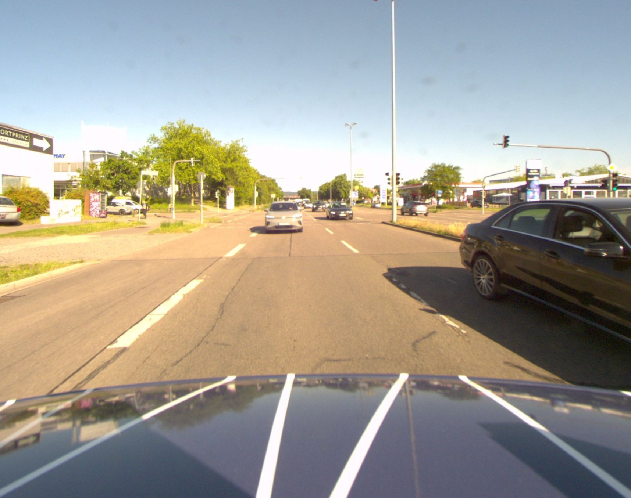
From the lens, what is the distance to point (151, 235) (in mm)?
15987

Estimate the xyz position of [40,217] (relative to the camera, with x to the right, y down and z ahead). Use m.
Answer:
(-17.64, -1.99, 19.96)

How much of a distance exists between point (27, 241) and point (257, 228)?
11.7m

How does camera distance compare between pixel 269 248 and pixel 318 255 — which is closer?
pixel 318 255

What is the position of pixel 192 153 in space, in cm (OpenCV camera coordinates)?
(-2076, -1598, 5290)

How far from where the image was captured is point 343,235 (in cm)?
1544

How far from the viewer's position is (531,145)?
76.6 feet

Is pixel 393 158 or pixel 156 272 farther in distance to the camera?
pixel 393 158

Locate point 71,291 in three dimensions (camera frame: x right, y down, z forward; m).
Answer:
(-4.90, 0.84, 6.48)

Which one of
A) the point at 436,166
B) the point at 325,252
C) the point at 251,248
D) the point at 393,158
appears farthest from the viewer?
the point at 436,166

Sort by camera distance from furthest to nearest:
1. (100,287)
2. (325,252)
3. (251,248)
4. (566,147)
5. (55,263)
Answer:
1. (566,147)
2. (251,248)
3. (325,252)
4. (55,263)
5. (100,287)

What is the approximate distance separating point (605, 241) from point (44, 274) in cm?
1067

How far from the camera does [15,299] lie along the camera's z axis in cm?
600

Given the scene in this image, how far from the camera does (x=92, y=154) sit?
56.5 metres

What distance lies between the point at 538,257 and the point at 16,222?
20953mm

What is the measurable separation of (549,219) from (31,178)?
30483 mm

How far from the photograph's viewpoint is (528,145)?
76.2ft

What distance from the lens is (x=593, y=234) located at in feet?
17.0

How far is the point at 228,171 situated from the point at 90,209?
40306mm

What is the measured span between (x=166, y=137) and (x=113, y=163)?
1924cm

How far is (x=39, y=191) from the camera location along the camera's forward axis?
2049 centimetres

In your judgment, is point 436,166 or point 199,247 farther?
point 436,166

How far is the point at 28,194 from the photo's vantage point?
1787 cm
